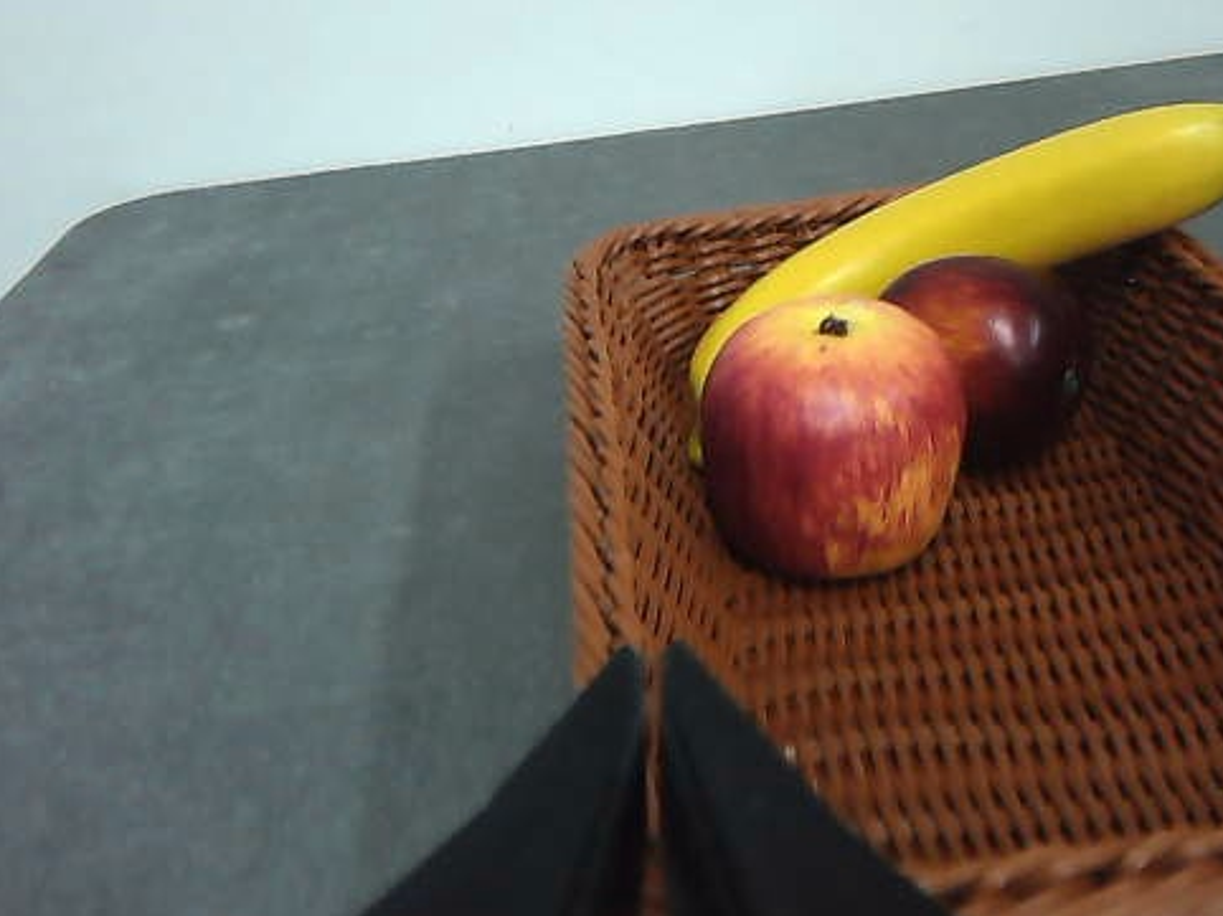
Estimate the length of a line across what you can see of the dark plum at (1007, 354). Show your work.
Actual size ≈ 5.9 cm
Edges: (959, 259), (1050, 440)
Apparent size = √((1050 - 959)² + (440 - 259)²) = 203 px
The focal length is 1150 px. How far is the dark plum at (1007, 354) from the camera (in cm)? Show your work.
Distance from the camera = focal length · actual size / apparent size = 1150 · 5.9 / 203 = 33.4 cm
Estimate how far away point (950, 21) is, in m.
0.700
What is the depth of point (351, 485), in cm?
39.6
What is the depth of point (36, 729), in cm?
30.9
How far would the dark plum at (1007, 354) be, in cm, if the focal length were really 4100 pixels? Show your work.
Distance from the camera = focal length · actual size / apparent size = 4100 · 5.9 / 203 = 119.2 cm
